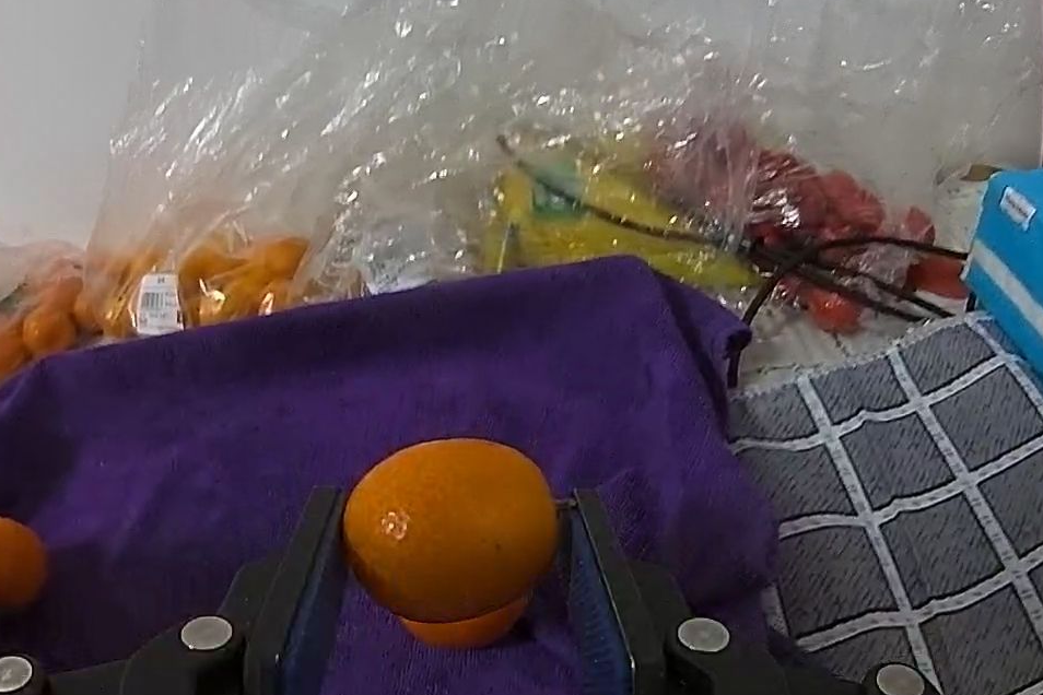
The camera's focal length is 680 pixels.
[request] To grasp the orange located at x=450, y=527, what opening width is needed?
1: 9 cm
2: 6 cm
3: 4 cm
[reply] 3
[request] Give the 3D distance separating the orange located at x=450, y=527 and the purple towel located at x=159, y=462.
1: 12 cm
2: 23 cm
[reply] 2
